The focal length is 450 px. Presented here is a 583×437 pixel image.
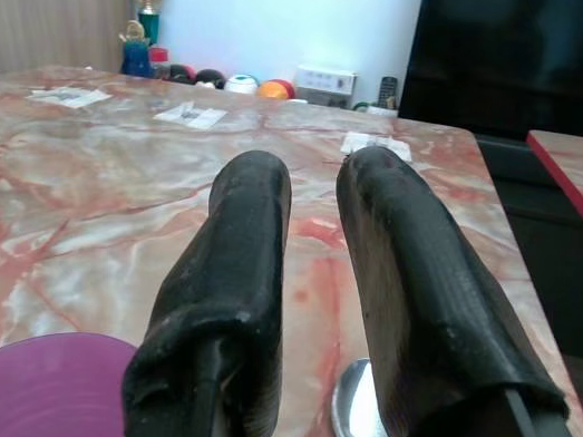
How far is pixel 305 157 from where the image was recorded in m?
0.557

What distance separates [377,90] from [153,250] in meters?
1.048

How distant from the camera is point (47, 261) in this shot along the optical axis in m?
0.314

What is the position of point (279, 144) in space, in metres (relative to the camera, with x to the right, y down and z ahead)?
(-0.016, -0.096, 0.589)

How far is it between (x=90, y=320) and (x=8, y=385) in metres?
0.130

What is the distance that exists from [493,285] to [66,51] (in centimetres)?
128.3

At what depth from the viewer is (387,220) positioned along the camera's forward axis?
0.232ft

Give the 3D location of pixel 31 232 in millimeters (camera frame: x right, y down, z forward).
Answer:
(-196, 11, 345)

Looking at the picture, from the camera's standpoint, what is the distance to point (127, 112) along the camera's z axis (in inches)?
25.64

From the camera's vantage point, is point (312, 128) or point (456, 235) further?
point (312, 128)

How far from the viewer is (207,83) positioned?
1.309 m

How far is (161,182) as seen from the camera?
17.59 inches

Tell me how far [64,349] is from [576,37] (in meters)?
1.196

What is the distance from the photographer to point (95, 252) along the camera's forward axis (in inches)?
12.94

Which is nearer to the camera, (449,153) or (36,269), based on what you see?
(36,269)

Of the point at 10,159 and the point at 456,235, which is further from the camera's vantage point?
the point at 10,159

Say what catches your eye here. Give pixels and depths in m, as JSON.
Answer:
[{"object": "metal spoon", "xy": [355, 408], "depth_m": 0.228}]

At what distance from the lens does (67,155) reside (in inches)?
19.17
